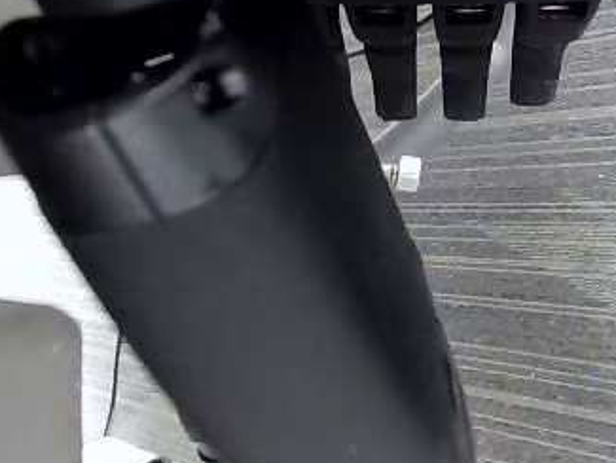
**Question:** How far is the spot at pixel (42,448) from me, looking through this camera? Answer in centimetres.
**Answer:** It's roughly 15.9 centimetres from the lens.

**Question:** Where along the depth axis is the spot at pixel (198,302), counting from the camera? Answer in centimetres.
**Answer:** Depth: 5.7 centimetres.

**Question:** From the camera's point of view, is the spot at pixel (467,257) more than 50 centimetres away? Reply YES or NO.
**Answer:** YES

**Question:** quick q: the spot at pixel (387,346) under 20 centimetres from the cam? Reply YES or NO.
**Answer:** YES

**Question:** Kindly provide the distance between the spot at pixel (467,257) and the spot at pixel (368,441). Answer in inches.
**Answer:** That's roughly 24.9 inches.

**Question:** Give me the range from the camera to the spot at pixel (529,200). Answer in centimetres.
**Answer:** Depth: 61.5 centimetres.

